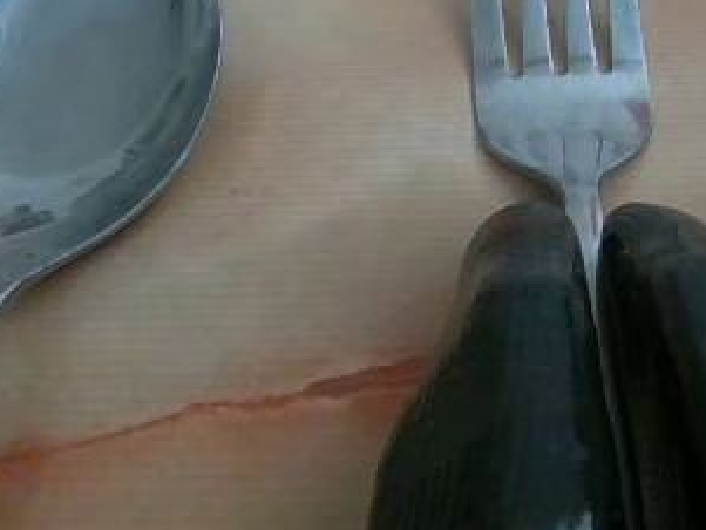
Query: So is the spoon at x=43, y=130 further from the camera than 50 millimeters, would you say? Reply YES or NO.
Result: YES
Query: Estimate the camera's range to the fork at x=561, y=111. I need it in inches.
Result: About 4.7 inches
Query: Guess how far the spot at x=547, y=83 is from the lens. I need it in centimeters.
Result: About 12.2 centimeters
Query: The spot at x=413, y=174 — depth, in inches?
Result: About 4.6 inches
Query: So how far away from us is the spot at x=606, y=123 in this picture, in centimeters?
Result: About 11.6 centimeters
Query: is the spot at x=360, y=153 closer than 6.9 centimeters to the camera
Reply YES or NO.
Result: NO
